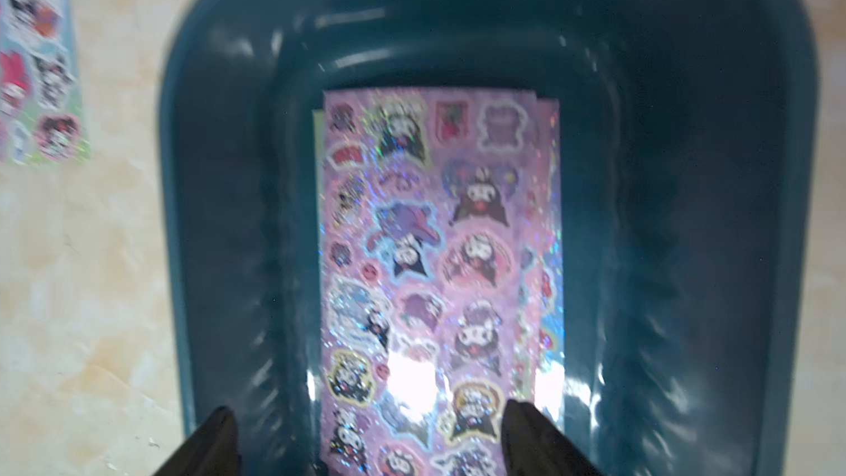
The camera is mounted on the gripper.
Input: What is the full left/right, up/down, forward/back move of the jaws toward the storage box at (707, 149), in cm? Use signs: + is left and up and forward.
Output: [-8.7, +5.8, +3.2]
